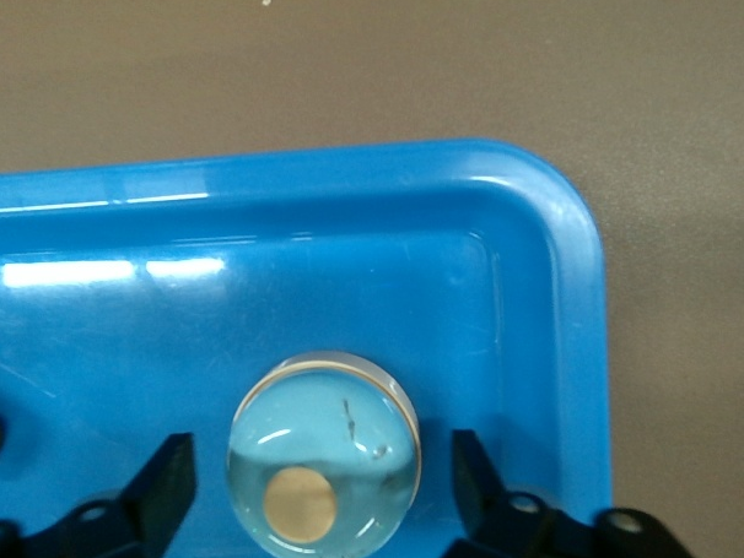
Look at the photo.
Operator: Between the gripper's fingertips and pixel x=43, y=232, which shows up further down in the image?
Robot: In the image, the gripper's fingertips appear further down.
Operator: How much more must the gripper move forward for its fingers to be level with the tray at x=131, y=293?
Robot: Still 17 millimetres.
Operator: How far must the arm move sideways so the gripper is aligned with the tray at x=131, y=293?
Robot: Approximately 71 millimetres left.
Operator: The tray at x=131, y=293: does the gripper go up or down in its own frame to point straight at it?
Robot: Shift up.
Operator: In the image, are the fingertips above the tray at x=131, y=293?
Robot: No.
